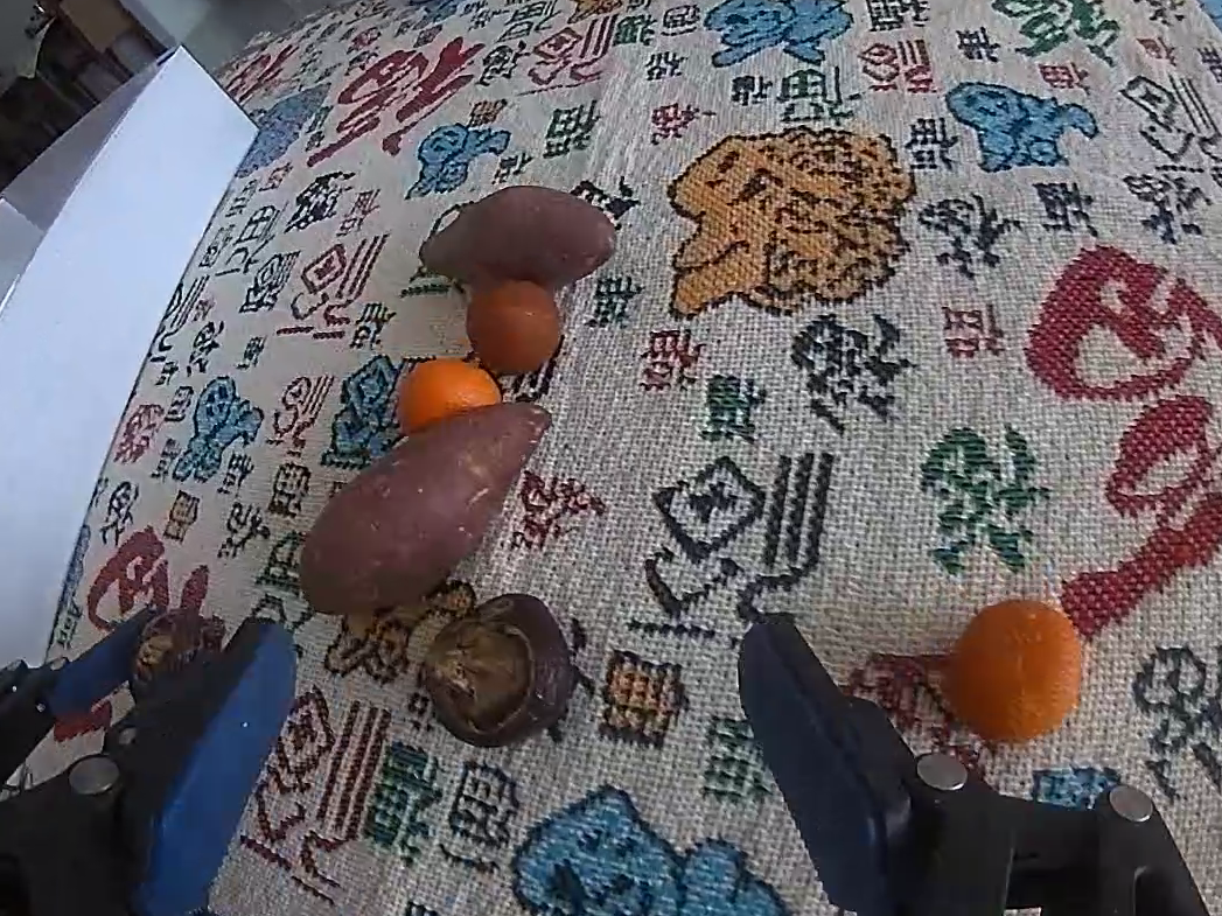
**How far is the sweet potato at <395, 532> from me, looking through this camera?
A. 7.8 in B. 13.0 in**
A.

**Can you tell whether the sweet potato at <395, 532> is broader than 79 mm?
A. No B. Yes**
A.

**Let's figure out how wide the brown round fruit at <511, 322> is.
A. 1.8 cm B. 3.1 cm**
B.

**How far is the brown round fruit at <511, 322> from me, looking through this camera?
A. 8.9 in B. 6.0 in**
A.

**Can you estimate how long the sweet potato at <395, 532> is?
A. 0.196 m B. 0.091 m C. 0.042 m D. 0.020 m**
B.

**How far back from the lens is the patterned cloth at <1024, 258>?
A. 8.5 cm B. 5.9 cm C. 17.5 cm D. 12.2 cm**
C.

